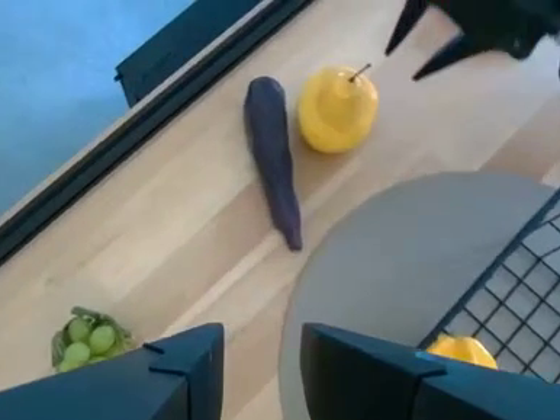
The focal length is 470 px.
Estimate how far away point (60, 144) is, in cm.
135.7
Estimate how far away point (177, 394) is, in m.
0.060
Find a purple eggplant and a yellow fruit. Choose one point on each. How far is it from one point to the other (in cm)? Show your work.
Purple eggplant: at (264, 106), depth: about 43.1 cm
Yellow fruit: at (338, 101), depth: about 39.1 cm
Offset in the image plane: about 5.9 cm
Depth offset = 43.1 - 39.1 = 4.0 cm
Straight-line distance = sqrt(offset in the image plane^2 + depth offset^2) = sqrt(5.9^2 + 4.0^2) = 7.1 cm
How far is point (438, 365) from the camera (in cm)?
6.7
